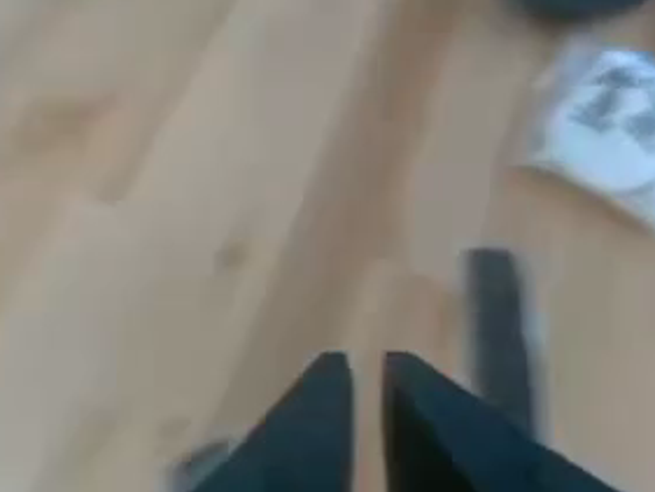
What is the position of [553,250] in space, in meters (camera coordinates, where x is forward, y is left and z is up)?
(0.361, -0.107, -0.002)

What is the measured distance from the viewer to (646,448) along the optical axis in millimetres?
328

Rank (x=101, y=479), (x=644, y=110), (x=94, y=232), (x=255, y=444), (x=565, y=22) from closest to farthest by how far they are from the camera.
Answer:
(x=255, y=444), (x=101, y=479), (x=94, y=232), (x=644, y=110), (x=565, y=22)

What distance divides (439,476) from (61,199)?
0.869 feet

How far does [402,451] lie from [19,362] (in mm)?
224

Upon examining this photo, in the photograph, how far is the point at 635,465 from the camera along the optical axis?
1.061 ft

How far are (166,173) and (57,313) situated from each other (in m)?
0.077

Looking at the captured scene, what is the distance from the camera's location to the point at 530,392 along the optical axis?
0.325m

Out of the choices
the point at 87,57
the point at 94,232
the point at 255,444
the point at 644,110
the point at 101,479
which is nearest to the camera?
the point at 255,444

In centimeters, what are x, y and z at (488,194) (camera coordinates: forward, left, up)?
(36.5, -7.7, 2.5)

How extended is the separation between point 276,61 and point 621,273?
0.640 ft

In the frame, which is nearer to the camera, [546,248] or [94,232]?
[94,232]

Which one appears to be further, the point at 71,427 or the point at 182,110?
the point at 182,110

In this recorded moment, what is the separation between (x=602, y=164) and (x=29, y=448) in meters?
0.283

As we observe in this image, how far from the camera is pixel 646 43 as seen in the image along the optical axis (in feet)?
1.450

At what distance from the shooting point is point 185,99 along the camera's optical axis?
34.4 centimetres

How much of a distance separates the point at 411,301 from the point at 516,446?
255 millimetres

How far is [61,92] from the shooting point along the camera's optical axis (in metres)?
0.329

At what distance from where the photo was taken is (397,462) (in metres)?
0.094

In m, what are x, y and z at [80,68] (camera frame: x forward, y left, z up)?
(0.336, 0.111, 0.079)

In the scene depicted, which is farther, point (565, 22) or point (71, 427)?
point (565, 22)

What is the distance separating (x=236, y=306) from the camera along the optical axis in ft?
1.009

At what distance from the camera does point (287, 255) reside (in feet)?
1.061
